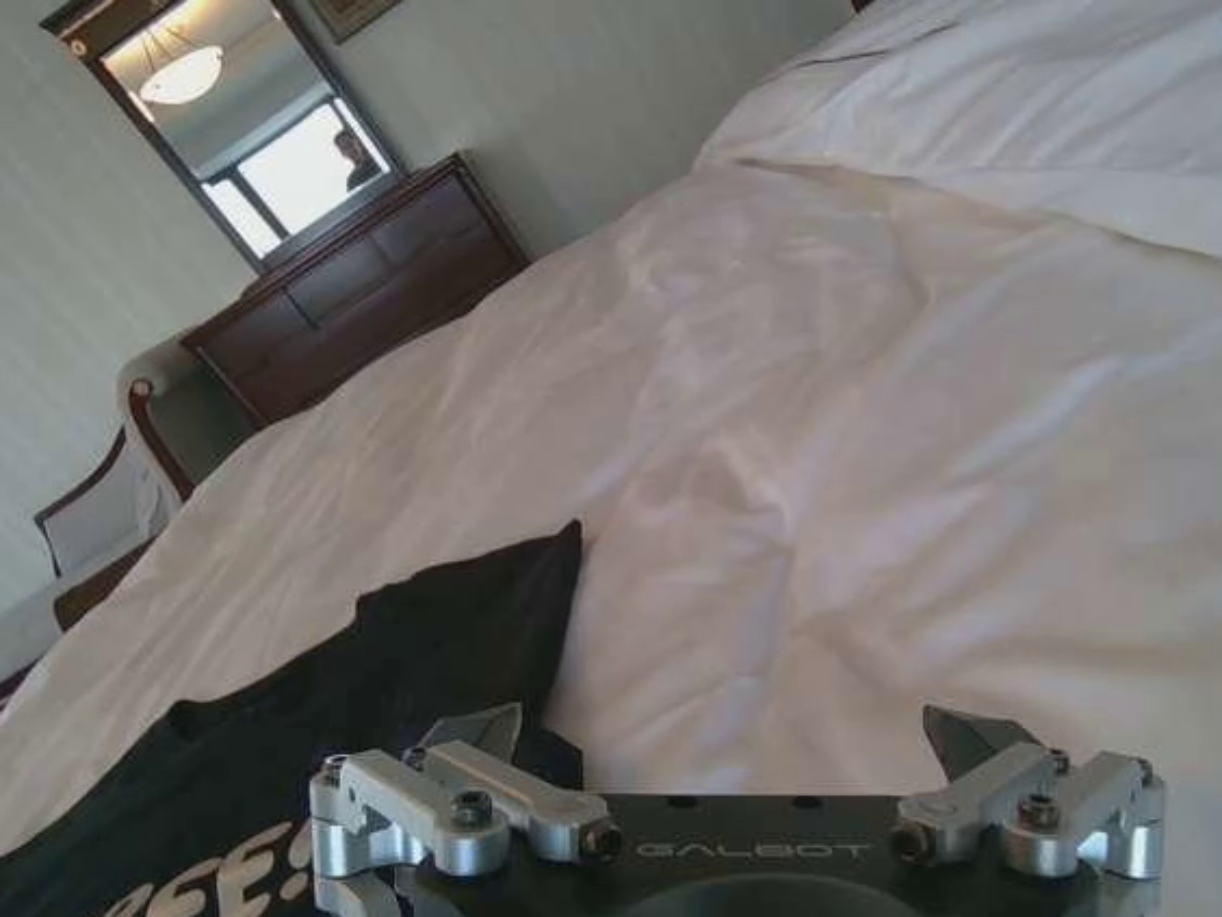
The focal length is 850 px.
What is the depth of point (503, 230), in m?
2.962
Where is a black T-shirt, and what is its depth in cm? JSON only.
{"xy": [157, 915], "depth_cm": 42.0}
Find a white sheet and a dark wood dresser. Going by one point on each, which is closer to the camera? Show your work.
White sheet: at (898, 443), depth ≈ 40.6 cm
Dark wood dresser: at (417, 259), depth ≈ 294.1 cm
Comparison: 40.6 < 294.1
Answer: white sheet
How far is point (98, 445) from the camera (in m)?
3.476
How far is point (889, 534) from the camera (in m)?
0.366
